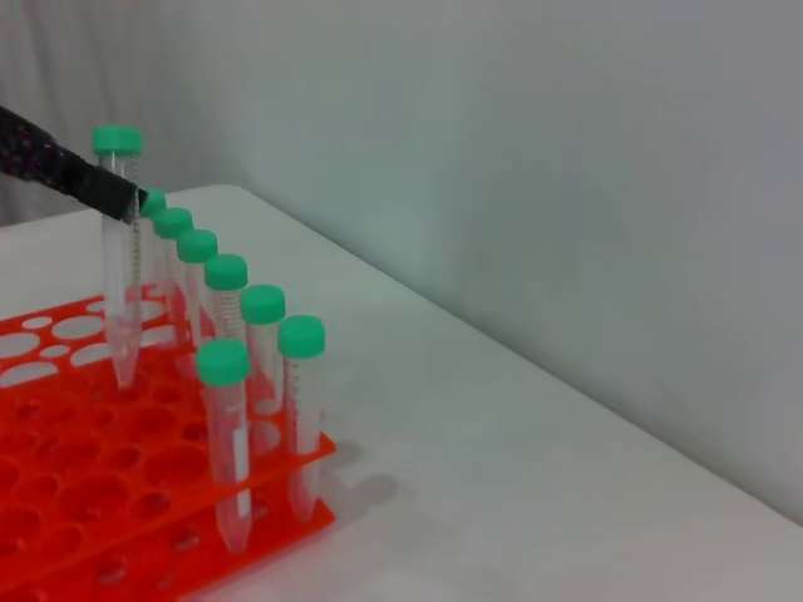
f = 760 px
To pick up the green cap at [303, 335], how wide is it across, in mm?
about 20mm

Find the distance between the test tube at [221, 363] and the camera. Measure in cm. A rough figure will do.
about 32cm

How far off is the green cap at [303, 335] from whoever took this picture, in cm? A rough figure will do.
about 34cm

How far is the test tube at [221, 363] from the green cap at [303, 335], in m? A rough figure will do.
about 0.04m

